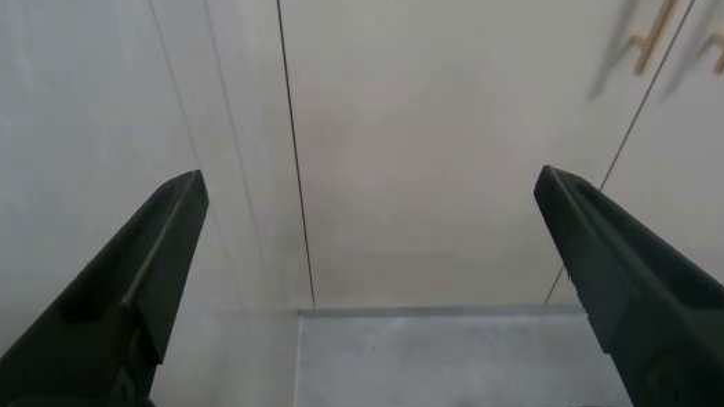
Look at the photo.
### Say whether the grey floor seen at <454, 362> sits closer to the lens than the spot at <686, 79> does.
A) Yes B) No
B

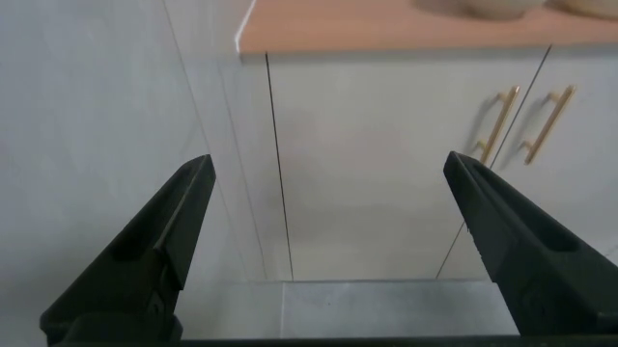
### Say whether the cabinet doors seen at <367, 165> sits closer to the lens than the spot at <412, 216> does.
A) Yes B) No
A

